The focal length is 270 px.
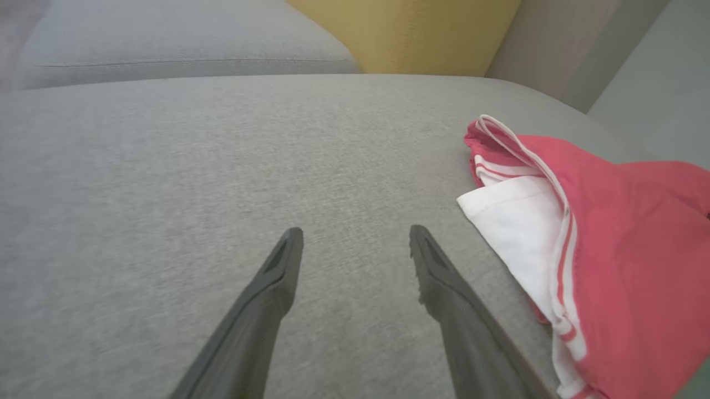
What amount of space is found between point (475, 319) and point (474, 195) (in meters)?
0.13

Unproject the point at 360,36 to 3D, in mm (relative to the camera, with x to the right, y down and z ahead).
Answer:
(12, -390, 594)

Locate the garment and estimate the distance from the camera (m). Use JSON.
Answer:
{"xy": [621, 244], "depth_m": 0.156}

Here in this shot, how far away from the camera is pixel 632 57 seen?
1.983ft

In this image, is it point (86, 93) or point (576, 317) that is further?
point (86, 93)

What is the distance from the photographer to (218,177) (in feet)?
0.53

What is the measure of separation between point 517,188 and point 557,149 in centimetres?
5.4

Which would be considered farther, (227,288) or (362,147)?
(362,147)

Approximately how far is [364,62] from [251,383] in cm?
66.1

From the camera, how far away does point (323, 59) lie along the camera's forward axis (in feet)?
1.66

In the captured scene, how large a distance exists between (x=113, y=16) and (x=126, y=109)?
37.0cm

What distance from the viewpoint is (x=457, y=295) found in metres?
0.07

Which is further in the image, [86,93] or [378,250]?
[86,93]

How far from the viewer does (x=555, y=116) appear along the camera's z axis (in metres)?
0.37

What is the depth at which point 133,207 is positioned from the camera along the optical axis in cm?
13.6

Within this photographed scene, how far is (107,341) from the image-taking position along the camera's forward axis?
0.10m

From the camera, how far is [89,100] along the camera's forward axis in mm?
205

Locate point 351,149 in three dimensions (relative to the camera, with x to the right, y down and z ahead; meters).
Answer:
(-0.002, -0.046, 0.204)
